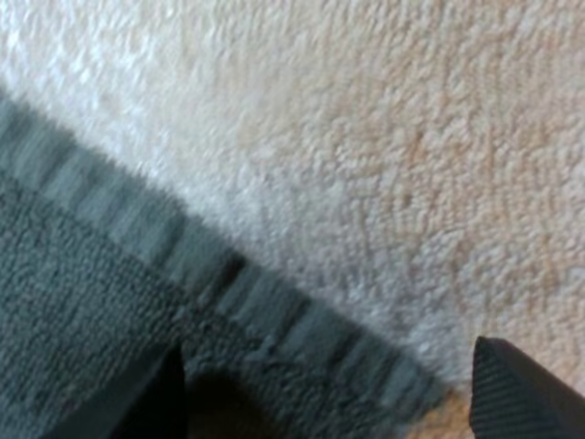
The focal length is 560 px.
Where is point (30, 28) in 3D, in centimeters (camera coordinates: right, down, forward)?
(-6.2, -4.6, 12.9)

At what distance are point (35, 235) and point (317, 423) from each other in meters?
0.08

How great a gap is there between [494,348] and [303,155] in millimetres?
60

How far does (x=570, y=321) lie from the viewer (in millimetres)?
131

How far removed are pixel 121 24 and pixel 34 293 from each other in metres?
0.07

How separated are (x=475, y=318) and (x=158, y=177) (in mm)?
82

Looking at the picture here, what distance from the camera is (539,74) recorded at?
0.12 metres

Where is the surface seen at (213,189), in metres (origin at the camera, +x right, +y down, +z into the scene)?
(-0.020, -0.009, 0.130)

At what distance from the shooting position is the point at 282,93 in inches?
5.14

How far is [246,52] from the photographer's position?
130mm

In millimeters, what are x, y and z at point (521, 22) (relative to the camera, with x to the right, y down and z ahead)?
(49, -45, 124)

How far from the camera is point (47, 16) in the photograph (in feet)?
0.42

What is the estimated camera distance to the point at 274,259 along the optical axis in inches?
5.12

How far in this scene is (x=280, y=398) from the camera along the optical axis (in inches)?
5.18

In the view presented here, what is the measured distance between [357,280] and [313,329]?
0.051ft

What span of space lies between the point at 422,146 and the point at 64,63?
0.278 feet

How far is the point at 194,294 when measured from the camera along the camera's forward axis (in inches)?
5.16

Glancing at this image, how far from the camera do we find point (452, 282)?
0.434 feet
